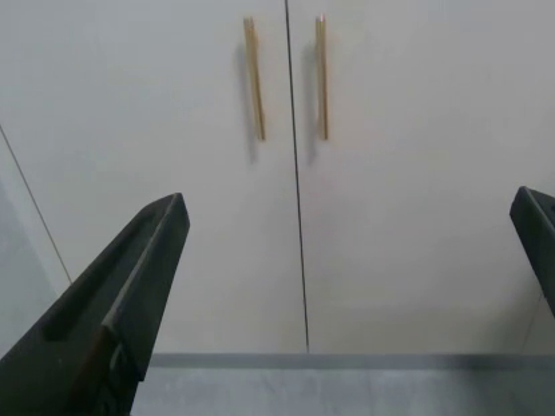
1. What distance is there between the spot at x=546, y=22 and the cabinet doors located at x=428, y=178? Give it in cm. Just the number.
22.9
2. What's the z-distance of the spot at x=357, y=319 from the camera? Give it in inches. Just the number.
29.6
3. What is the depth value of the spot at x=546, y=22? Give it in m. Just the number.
0.473
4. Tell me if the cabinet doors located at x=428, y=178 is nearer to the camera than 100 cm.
yes
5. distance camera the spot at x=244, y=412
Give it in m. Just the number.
0.834
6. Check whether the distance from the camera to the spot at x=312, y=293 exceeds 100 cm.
no
